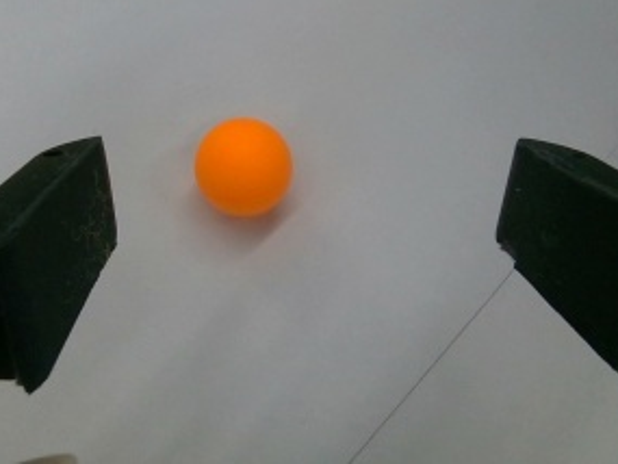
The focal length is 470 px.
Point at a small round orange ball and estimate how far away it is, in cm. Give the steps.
Location: (243, 168)
Endpoints: (208, 132), (278, 202)
Apparent size = √((278 - 208)² + (202 - 132)²) = 99 px
True size ≈ 3.9 cm
Distance from the camera = focal length × true size / apparent size = 470 × 3.9 / 99 = 18.5 cm
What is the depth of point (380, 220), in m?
0.214
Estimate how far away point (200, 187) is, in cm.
18.7
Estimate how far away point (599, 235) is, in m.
0.074
